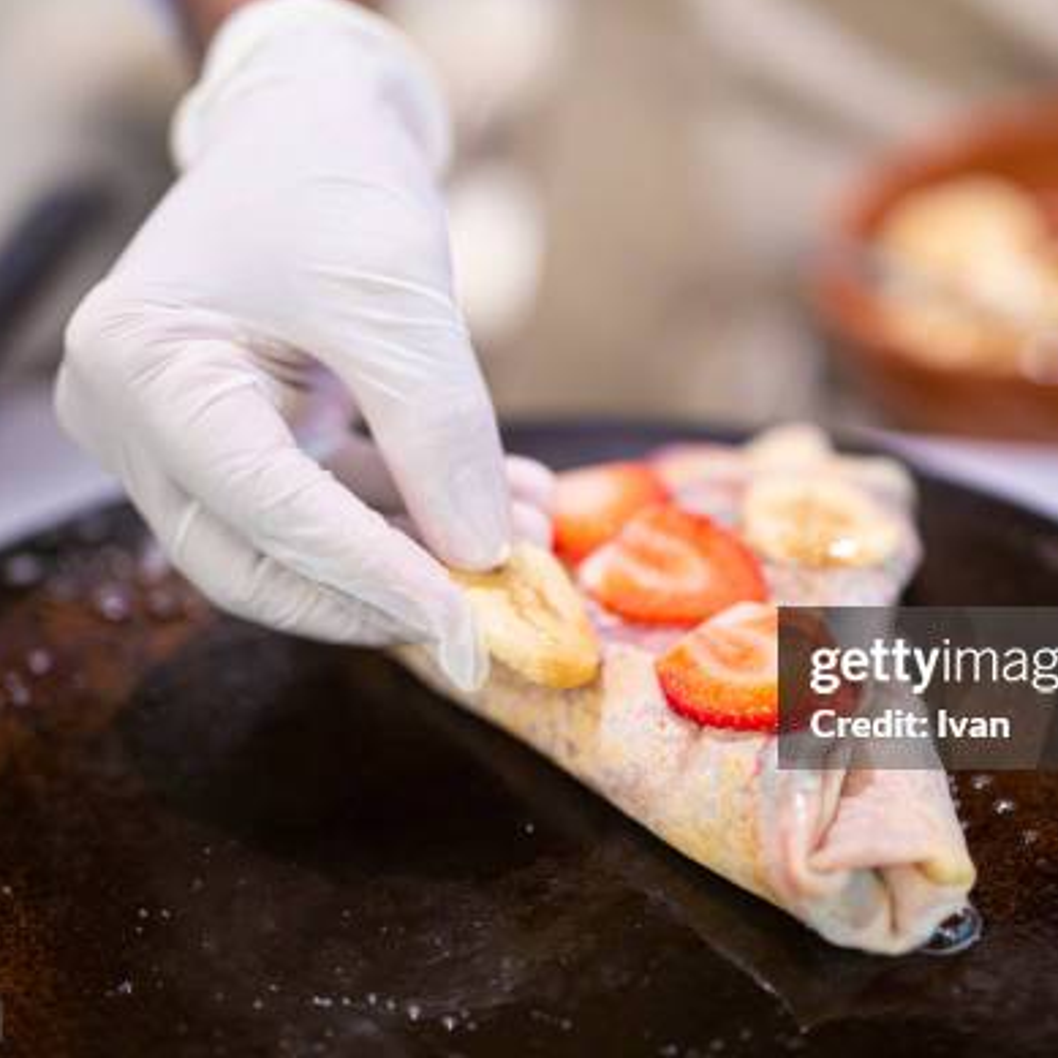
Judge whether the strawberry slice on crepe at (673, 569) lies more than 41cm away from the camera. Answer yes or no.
yes
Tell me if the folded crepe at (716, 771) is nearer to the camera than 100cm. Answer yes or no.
yes
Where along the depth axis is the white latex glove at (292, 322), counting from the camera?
approx. 66.4cm
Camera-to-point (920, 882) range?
approx. 62.2cm
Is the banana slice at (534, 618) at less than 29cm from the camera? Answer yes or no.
no
